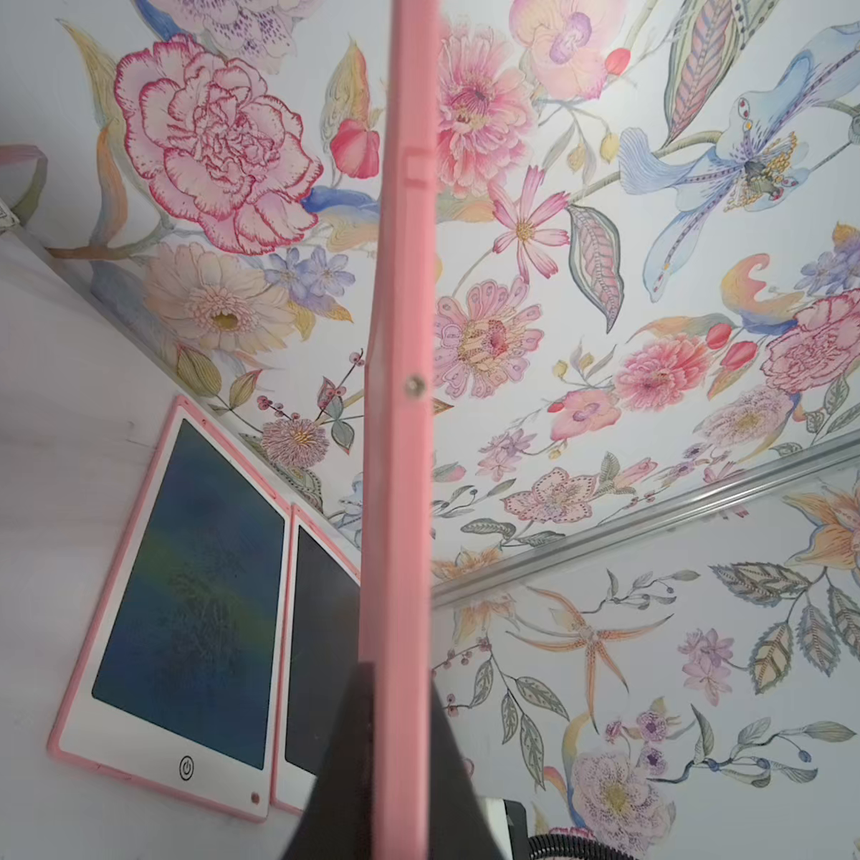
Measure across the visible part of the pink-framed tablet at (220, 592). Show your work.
True span ≈ 27.6 cm
Edges: (153, 788), (261, 477)
Apparent span = √((261 − 153)² + (788 − 477)²) = 329 px
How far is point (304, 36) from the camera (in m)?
0.33
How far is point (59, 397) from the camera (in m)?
0.33
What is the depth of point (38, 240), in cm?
39.5
